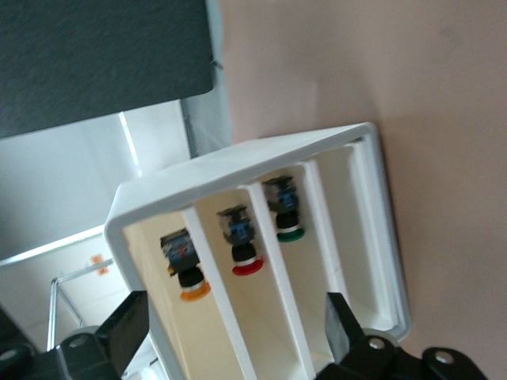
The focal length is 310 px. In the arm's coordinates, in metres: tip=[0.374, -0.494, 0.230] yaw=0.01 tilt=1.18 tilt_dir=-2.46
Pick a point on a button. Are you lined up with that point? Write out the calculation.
Button: at (186, 273)
Where the gripper would land, going straight down: (499, 178)
Error right in the image ≈ -0.137 m
Error up in the image ≈ -0.135 m
Image right, in the arm's axes = (cos(yaw), sin(yaw)) = (cos(0.01), sin(0.01)) = (1.000, 0.010)
Image up, in the arm's axes = (-sin(yaw), cos(yaw)) = (-0.010, 1.000)
Move = error right × image right + error up × image up = -0.137 × (1.000, 0.010) + (-0.135) × (-0.010, 1.000) = (-0.136, -0.136) m
Target = tip + move = (0.374, -0.494) + (-0.136, -0.136) = (0.238, -0.630) m
Distance to move = √((-0.136)² + (-0.136)²) = 0.192 m
Lined up (within 0.02 m)? 0.192 ≥ 0.02, so no
